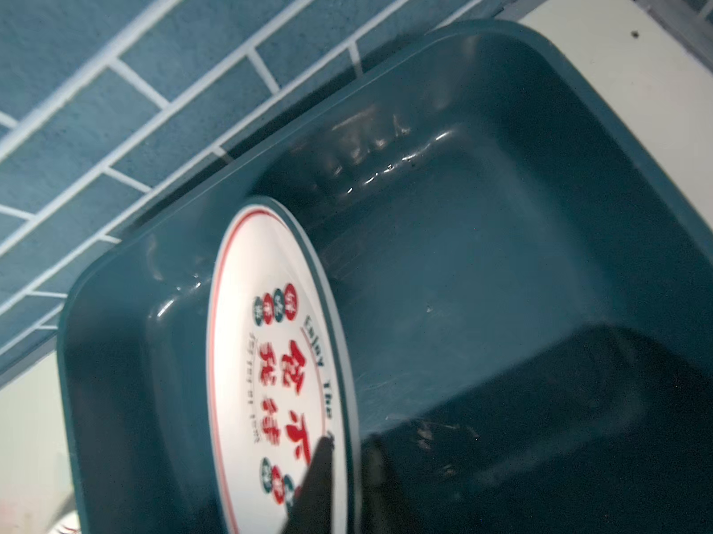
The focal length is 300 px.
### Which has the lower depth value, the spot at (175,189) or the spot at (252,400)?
spot at (252,400)

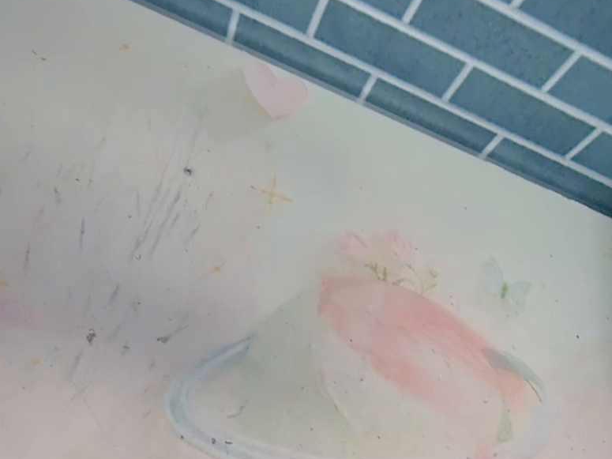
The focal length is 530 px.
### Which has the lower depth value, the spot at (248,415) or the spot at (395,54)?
spot at (248,415)

